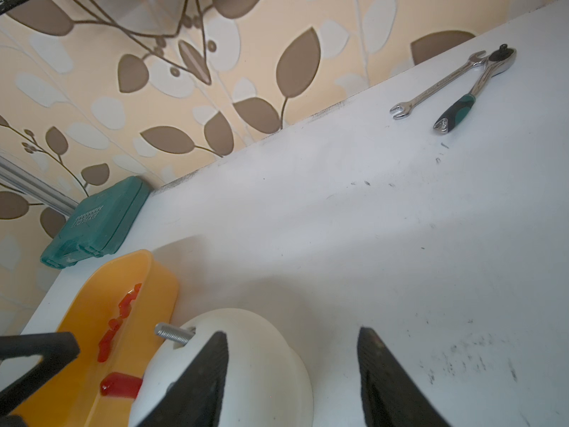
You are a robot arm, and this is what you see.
[request] how much further forward from fingertips to the yellow tray at <68, 402>
Options: 12 cm | 8 cm | 17 cm
[reply] 12 cm
[request] Tell me how to nudge the arm so it's aiming right at the yellow tray at <68, 402>.
Options: left: 31 cm, then down: 28 cm | left: 31 cm, then up: 28 cm | right: 31 cm, then up: 28 cm | right: 31 cm, then down: 28 cm
[reply] left: 31 cm, then down: 28 cm
